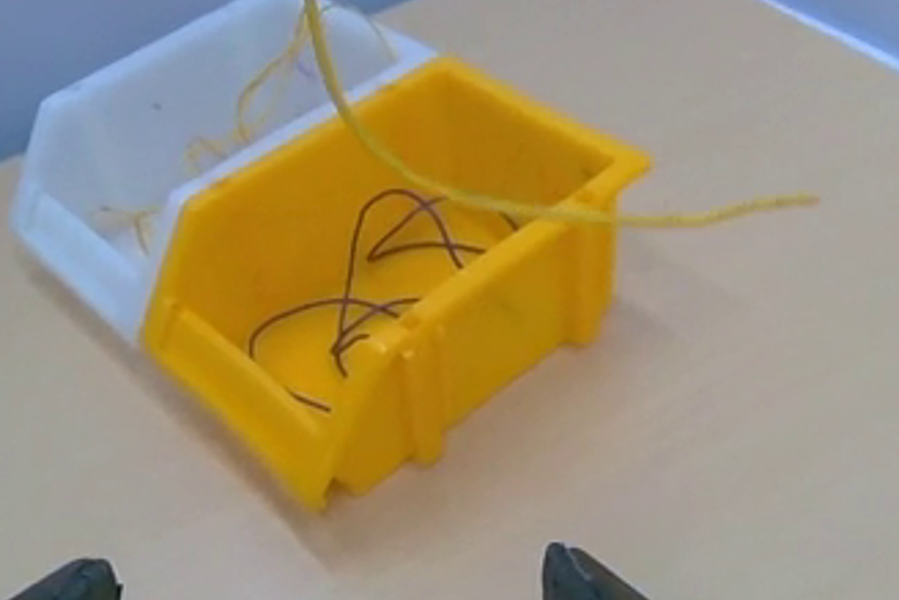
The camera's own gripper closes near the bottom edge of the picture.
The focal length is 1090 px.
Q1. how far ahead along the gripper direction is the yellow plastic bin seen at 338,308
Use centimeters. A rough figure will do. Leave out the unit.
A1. 27

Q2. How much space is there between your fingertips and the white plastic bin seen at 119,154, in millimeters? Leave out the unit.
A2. 399

